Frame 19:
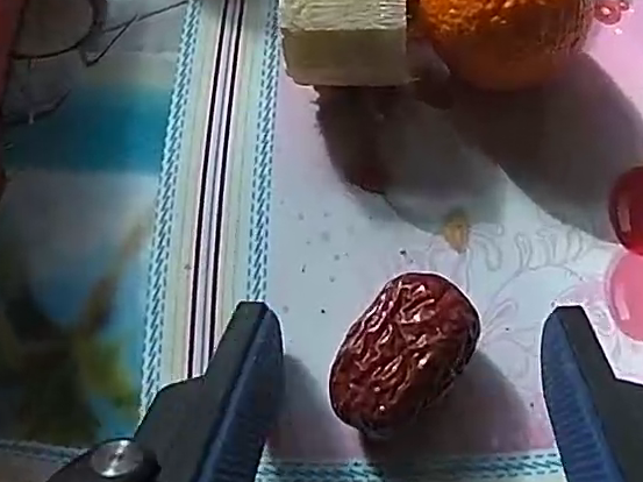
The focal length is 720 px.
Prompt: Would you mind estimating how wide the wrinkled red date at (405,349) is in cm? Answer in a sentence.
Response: The physical width of the wrinkled red date at (405,349) comes out to 1.8cm.

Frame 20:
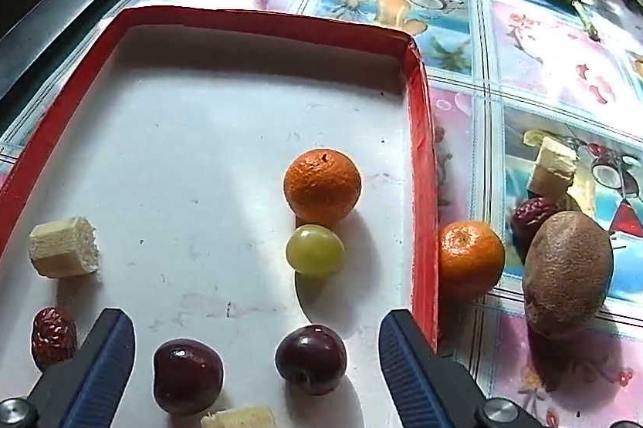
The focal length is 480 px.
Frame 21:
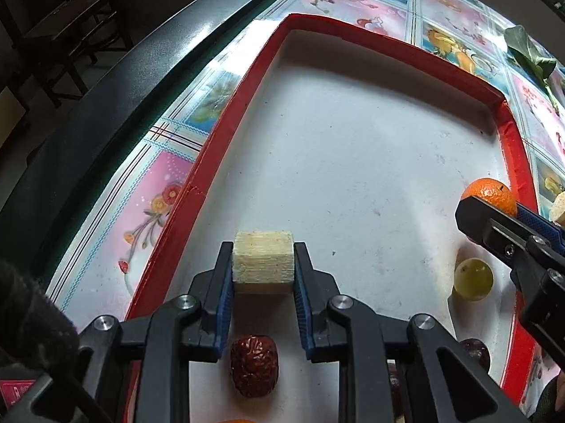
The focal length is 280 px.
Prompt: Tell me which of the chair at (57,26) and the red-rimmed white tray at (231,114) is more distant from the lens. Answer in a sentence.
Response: Between the chair at (57,26) and the red-rimmed white tray at (231,114), the greater distance from the camera belongs to the chair.

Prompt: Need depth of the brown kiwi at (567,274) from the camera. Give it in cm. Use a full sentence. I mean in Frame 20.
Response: The distance from the camera to the brown kiwi at (567,274) comes out to 17.0cm.

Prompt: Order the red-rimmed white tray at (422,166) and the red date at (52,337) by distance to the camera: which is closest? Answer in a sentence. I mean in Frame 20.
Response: In the comparison between the red-rimmed white tray at (422,166) and the red date at (52,337), the closer to the camera is the red date.

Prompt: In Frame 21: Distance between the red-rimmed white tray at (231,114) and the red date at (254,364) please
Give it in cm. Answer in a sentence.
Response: The 3D distance between the red-rimmed white tray at (231,114) and the red date at (254,364) comes to 11.7cm.

